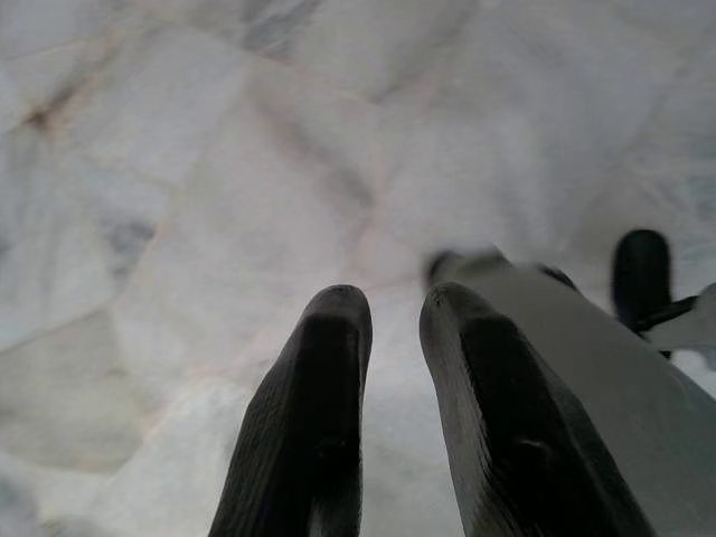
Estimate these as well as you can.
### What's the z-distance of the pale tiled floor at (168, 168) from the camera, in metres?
That's 0.691 m.

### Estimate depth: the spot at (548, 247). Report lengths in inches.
Around 24.4 in.

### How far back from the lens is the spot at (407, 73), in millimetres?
Looks like 625 mm.

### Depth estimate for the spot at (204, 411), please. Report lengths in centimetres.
Roughly 71.4 cm.

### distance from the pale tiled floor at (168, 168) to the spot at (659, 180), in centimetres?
approx 69.4 cm

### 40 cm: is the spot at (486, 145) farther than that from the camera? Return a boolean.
true

